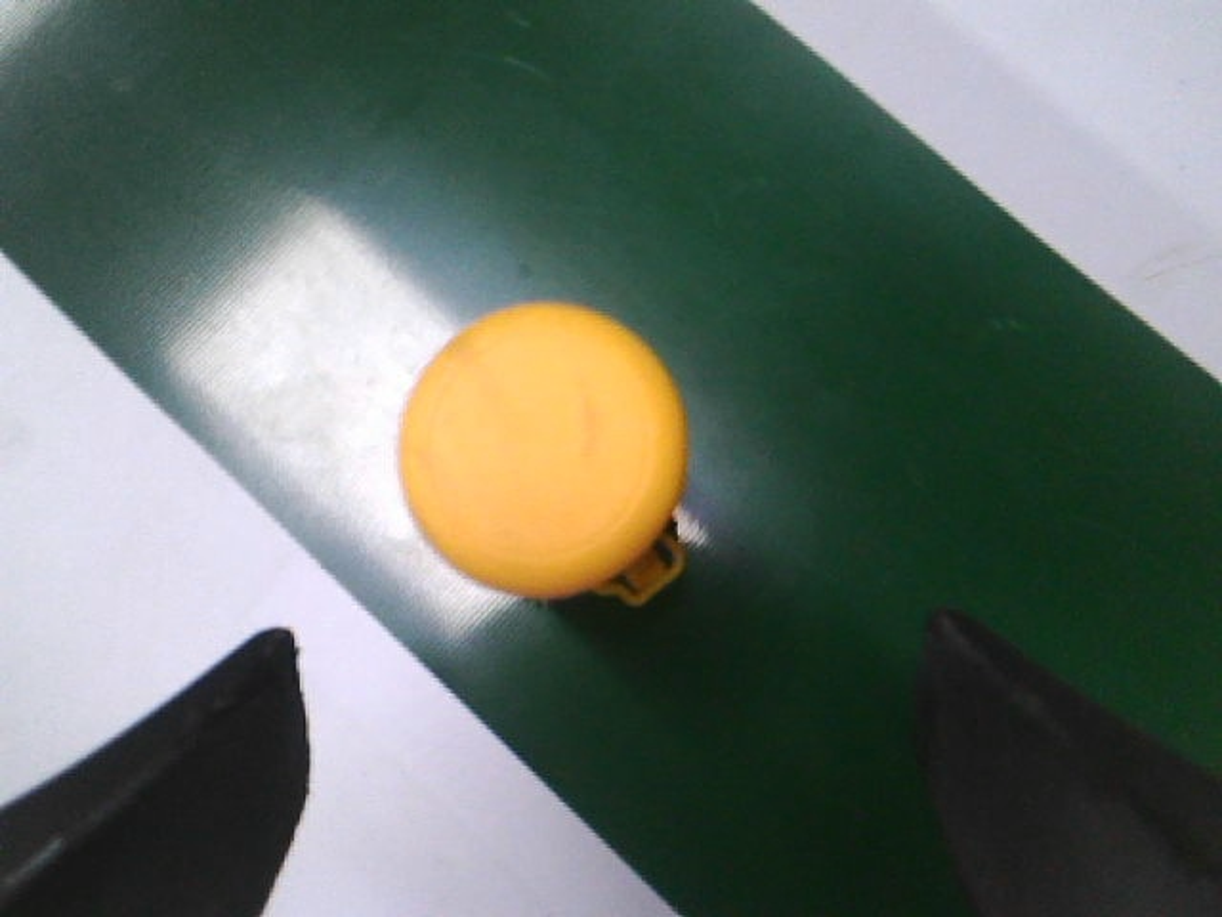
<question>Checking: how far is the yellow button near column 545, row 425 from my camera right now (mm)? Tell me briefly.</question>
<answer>From the lens, the yellow button near column 545, row 425 is about 110 mm away.</answer>
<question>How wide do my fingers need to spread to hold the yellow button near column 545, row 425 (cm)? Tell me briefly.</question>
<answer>The breadth of the yellow button near column 545, row 425 is about 3.4 cm.</answer>
